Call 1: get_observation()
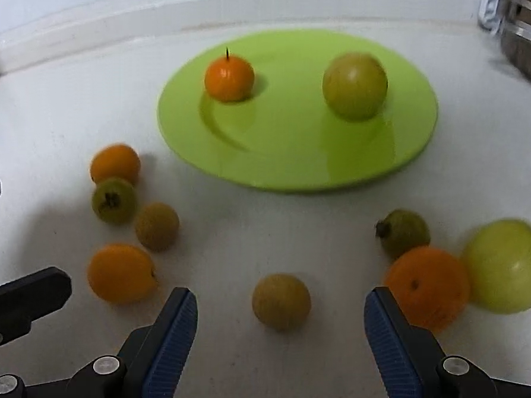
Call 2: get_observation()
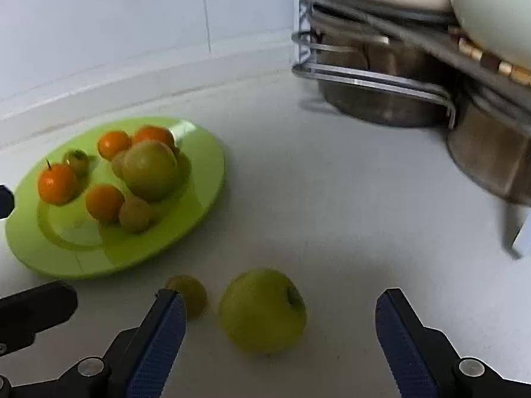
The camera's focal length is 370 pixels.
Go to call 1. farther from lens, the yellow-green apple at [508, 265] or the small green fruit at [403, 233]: the small green fruit
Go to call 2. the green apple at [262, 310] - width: 1.8 in
